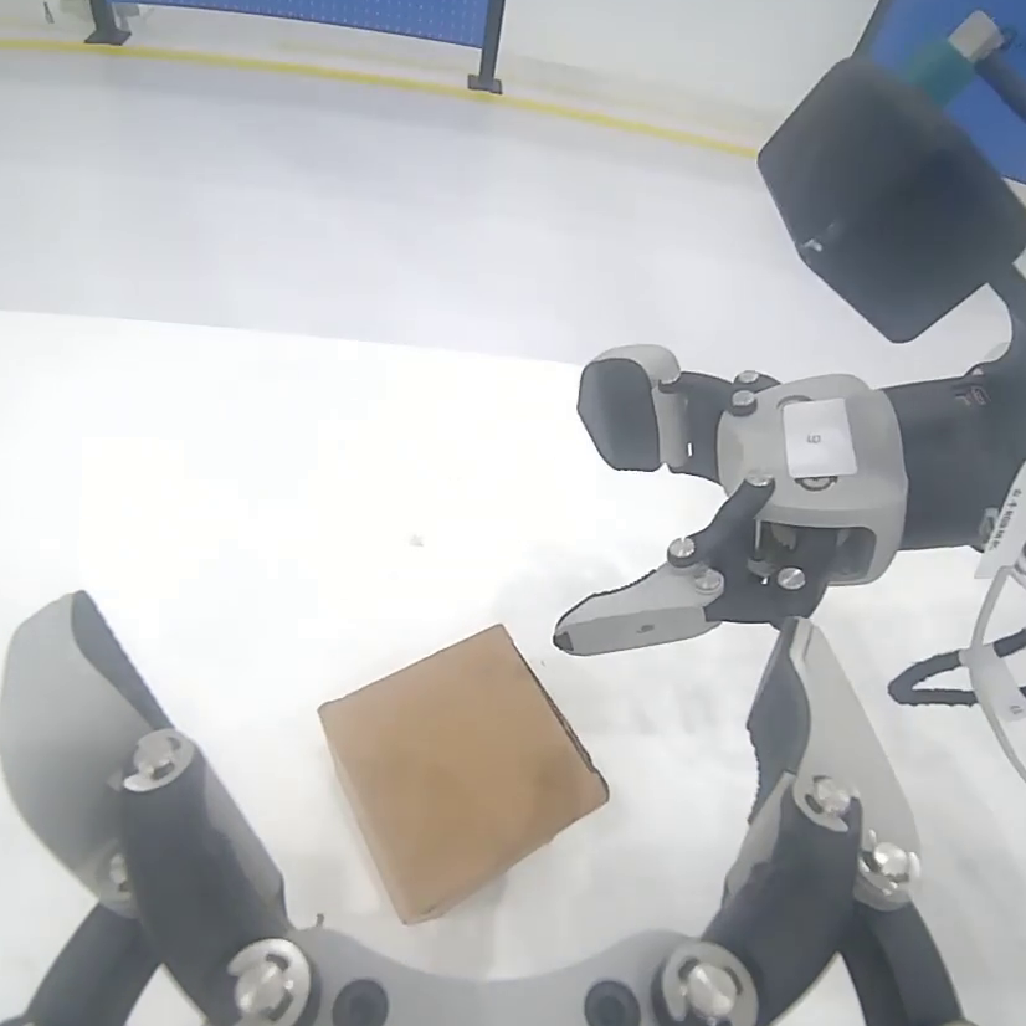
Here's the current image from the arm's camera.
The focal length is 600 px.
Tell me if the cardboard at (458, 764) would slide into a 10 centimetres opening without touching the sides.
Yep.
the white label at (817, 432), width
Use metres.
Approximately 0.020 metres.
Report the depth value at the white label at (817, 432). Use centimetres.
Approximately 19.5 centimetres.
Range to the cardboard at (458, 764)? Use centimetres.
Approximately 21.3 centimetres.
